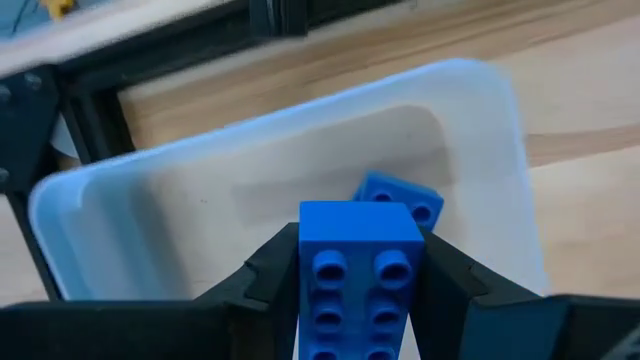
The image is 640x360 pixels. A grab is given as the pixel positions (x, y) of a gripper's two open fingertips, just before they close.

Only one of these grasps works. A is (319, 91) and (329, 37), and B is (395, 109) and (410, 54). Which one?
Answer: B

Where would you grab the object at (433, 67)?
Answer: [[391, 52], [398, 113]]

